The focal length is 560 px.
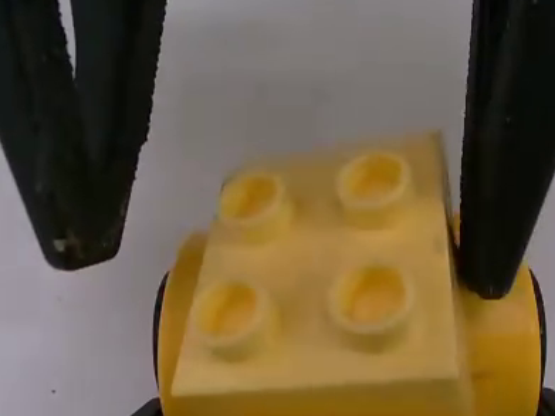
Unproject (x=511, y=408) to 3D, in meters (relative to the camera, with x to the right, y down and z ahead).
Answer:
(0.033, 0.028, 0.073)

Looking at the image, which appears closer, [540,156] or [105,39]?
[540,156]

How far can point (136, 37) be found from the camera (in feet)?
0.296

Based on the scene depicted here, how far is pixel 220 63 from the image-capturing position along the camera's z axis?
0.168 metres

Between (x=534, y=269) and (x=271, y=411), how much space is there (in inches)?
3.03

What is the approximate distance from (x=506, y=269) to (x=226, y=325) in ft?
0.117

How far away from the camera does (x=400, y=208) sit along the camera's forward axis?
0.069 m

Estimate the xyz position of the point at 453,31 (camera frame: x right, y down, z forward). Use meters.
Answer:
(0.053, -0.053, 0.164)

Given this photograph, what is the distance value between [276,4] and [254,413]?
0.485ft

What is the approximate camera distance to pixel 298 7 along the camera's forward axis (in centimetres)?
17.9

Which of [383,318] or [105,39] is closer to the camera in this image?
[383,318]

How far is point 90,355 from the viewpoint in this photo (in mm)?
117

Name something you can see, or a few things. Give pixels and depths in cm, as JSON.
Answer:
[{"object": "pale-yellow four-stud brick", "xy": [328, 355], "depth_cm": 6.2}]

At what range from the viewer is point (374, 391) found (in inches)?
2.34

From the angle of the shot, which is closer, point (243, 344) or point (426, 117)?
point (243, 344)

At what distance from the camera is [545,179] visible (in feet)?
0.199

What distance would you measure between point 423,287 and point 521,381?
0.081ft

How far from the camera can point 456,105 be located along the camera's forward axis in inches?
5.75
